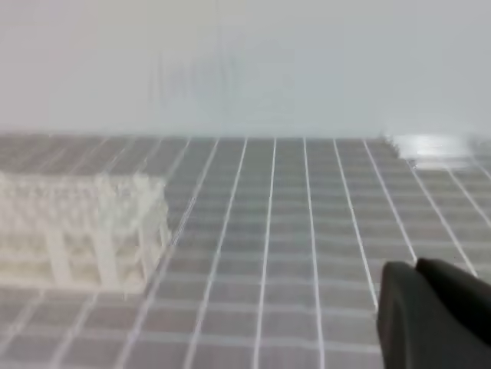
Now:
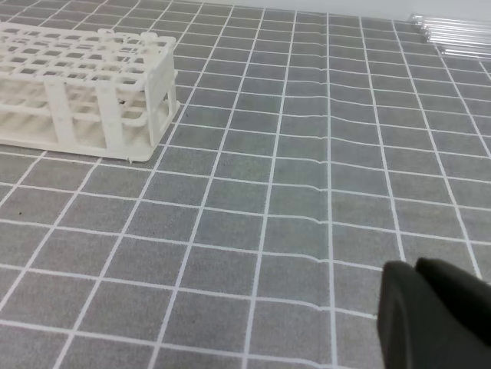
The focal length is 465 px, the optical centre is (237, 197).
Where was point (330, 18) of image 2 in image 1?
[307, 142]
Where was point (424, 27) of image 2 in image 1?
[394, 144]
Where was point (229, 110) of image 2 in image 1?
[218, 237]
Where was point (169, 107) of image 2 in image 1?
[161, 240]
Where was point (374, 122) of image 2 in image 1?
[355, 237]
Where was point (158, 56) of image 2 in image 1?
[149, 199]
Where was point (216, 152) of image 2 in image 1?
[207, 281]
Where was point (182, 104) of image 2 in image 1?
[173, 235]
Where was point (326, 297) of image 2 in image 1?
out of view
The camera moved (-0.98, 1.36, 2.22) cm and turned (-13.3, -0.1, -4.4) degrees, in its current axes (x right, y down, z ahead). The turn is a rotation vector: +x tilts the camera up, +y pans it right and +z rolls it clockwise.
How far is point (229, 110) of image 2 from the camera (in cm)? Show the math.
Match in image 1: (218, 237)
Lens distortion: small
Without the rotation = (218, 237) rotated by (13.3, 0.1, 4.4) degrees = (220, 127)
Shift in y = 127 - 110 = 17 px
Pixels from centre = 127 - 197 = -70 px
Depth = (focal length × move down - pixels from centre × move ahead) / shift = (465 × 1.36 - (-70) × 2.22) / 17 = (632.4 - (-155.4)) / 17 = 787.8 / 17 = 46.3 cm
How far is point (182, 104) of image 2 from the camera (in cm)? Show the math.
Match in image 1: (173, 235)
Lens distortion: small
Without the rotation = (173, 235) rotated by (13.3, 0.1, 4.4) degrees = (175, 121)
Shift in y = 121 - 104 = 17 px
Pixels from centre = 121 - 197 = -76 px
Depth = (focal length × move down - pixels from centre × move ahead) / shift = (465 × 1.36 - (-76) × 2.22) / 17 = (632.4 - (-168.72)) / 17 = 801.12 / 17 = 47.1 cm
